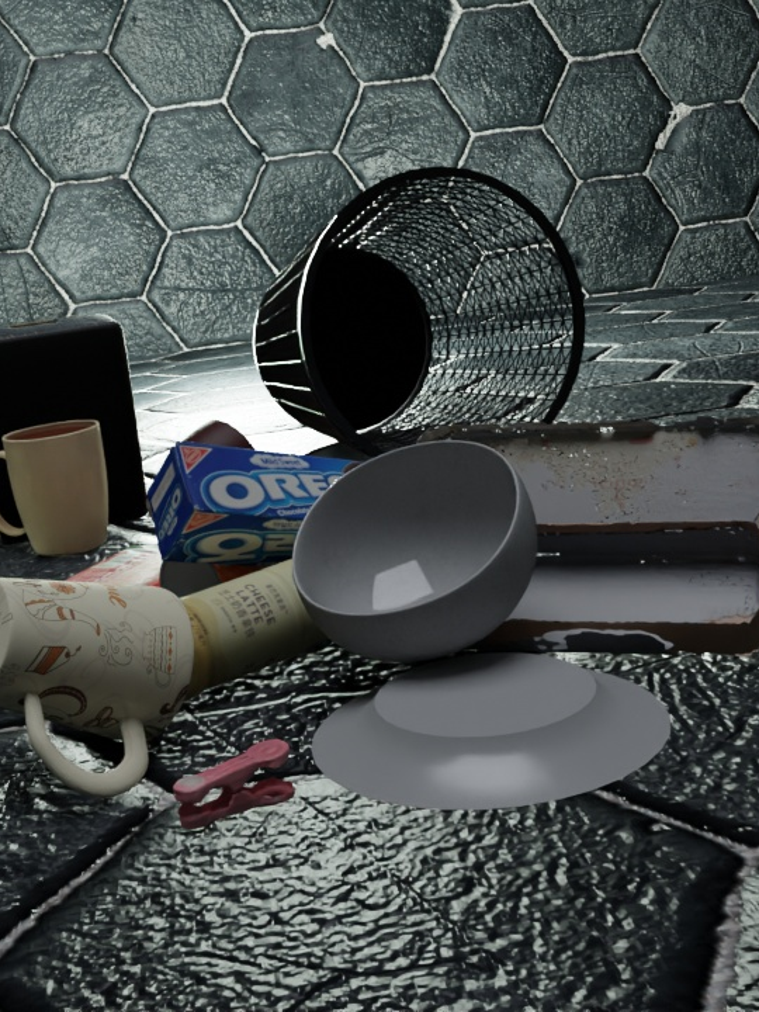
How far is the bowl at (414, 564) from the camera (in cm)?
70.0
